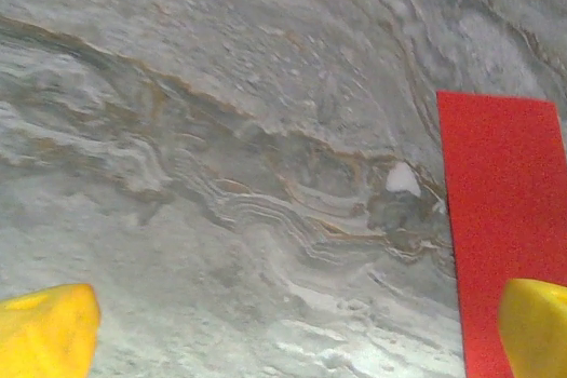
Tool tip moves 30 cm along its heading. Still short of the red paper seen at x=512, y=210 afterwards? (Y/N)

N

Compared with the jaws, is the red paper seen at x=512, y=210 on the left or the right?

Right!

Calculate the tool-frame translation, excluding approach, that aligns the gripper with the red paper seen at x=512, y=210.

13.1 cm to the right, then 7.2 cm down

